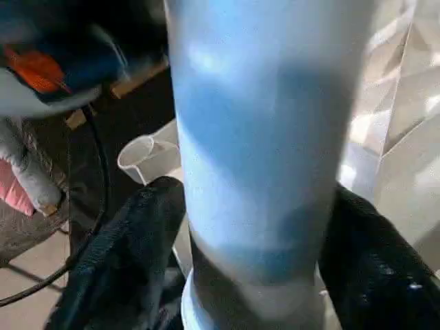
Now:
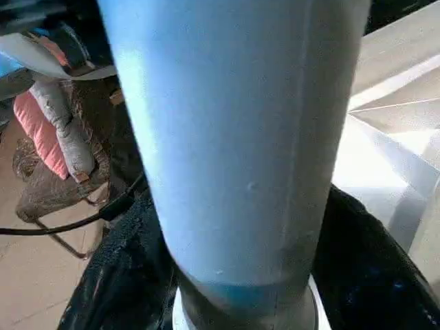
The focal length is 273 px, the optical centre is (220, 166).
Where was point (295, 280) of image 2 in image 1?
on the gripper
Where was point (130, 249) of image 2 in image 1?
on the gripper
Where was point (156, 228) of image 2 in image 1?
on the gripper
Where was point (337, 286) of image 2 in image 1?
on the gripper
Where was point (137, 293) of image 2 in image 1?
on the gripper
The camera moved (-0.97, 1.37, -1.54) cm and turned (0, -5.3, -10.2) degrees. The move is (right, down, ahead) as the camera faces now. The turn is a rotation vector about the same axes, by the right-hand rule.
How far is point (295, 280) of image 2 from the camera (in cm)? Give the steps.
In image 1: it moves with the camera, so can't triangulate
Depth ~ 7.4 cm
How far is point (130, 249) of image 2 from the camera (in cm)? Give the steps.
In image 1: it moves with the camera, so can't triangulate
Depth ~ 6.5 cm
